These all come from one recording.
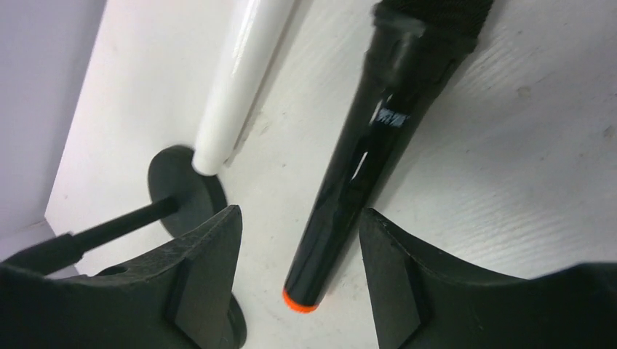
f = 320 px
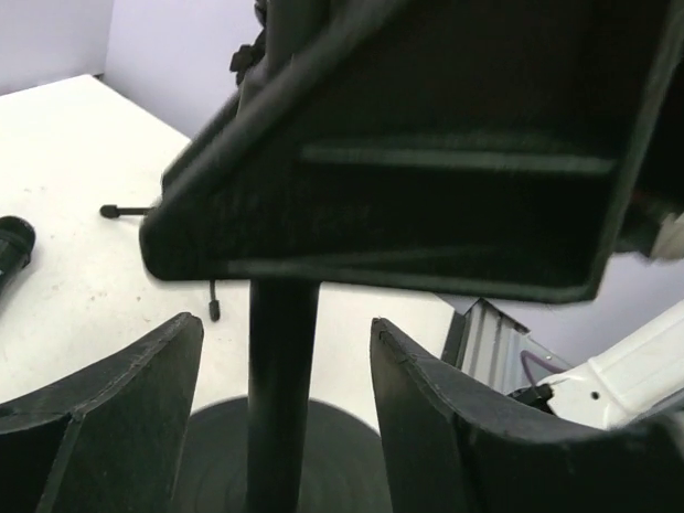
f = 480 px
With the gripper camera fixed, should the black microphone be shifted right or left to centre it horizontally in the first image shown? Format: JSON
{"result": "left"}

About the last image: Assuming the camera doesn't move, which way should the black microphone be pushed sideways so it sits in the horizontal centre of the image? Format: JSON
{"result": "right"}

